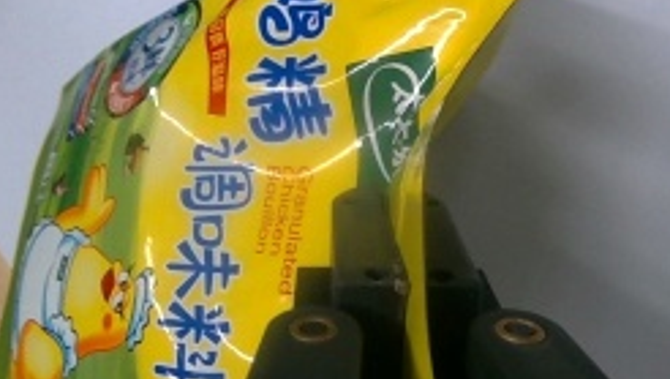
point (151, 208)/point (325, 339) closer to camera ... Point (325, 339).
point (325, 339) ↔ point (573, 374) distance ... 3cm.
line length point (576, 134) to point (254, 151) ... 8cm.
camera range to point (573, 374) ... 6cm.
